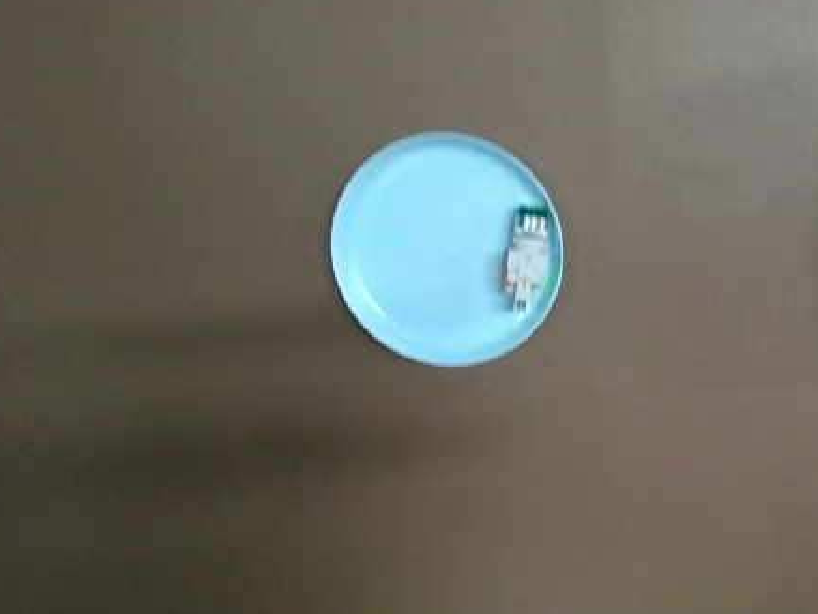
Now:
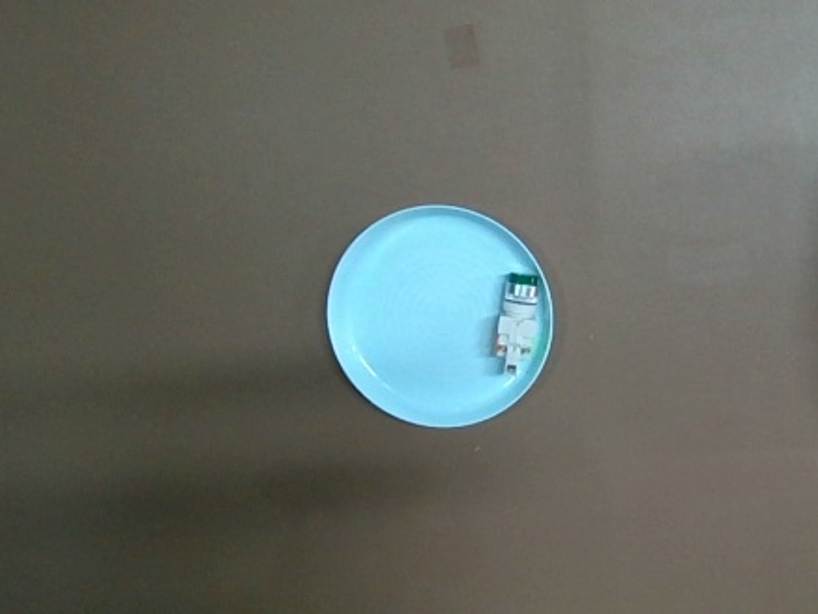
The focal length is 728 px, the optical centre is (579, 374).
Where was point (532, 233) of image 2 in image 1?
[541, 163]
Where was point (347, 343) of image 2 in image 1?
[352, 279]
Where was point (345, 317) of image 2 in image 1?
[349, 252]
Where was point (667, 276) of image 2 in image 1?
[680, 209]
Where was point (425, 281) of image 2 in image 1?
[432, 215]
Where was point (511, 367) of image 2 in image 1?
[521, 304]
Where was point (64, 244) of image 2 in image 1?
[55, 175]
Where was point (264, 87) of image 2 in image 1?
[259, 6]
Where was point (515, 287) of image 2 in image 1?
[525, 220]
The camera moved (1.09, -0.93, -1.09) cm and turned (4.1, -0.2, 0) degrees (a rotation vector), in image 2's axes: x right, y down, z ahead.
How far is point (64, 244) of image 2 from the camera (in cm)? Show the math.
Same point in image 1: (55, 175)
Lens distortion: small
Without the rotation = (55, 175) rotated by (-4.1, 0.2, 0) degrees = (68, 230)
Disparity in y = 230 - 244 = -14 px
Pixels from centre = 230 - 374 = -144 px
Depth = (focal length · move down - pixels from centre · move ahead) / disparity = (728 · (-0.93) - (-144) · (-1.09)) / (-14) = (-677.04 - 156.96) / (-14) = -834 / (-14) = 59.6 cm
